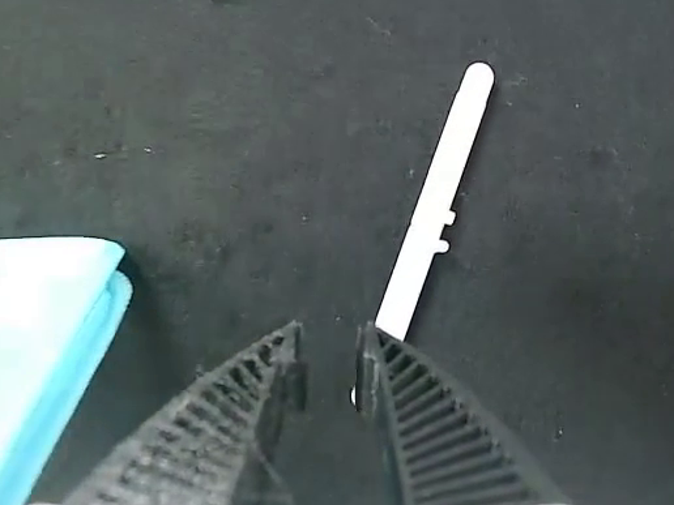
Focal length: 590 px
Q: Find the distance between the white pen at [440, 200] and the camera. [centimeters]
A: roughly 22.8 centimeters
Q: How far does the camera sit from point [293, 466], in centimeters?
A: roughly 21.8 centimeters
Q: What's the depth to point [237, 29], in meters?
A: roughly 0.259 meters
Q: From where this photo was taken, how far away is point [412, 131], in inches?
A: roughly 9.4 inches
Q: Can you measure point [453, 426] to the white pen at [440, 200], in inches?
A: roughly 5.4 inches
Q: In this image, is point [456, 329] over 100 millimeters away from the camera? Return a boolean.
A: true
